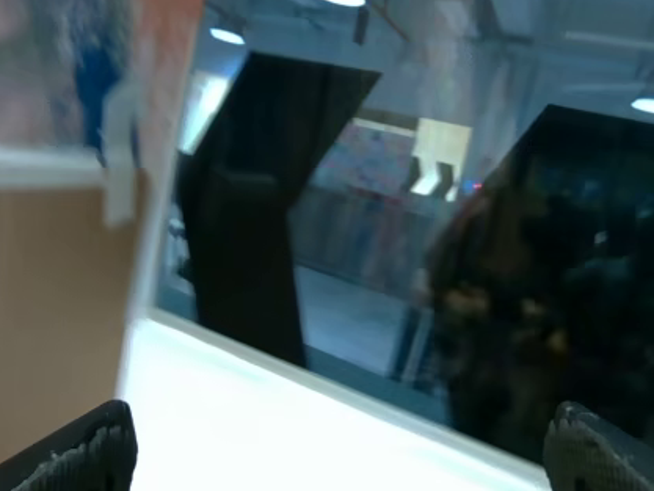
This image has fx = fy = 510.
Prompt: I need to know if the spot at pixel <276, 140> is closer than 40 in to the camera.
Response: Yes.

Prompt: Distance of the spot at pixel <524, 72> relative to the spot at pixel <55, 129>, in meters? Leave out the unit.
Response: 0.558

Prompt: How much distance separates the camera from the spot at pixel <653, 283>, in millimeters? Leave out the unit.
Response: 552

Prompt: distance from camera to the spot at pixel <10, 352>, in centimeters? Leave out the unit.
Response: 63.1

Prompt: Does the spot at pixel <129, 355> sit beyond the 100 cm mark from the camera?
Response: No.

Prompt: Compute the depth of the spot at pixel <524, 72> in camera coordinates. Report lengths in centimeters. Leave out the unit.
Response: 59.2

